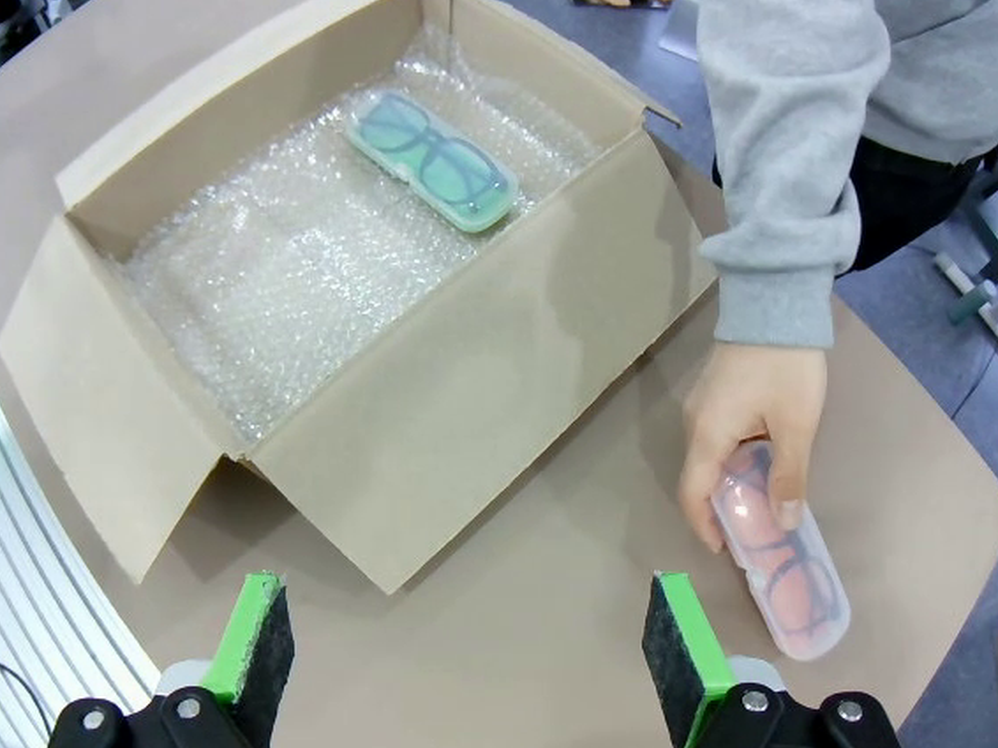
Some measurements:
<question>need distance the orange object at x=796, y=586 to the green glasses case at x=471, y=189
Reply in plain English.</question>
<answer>36.8 centimeters or so.</answer>
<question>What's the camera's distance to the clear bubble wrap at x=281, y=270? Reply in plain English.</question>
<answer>Close to 45.7 centimeters.</answer>
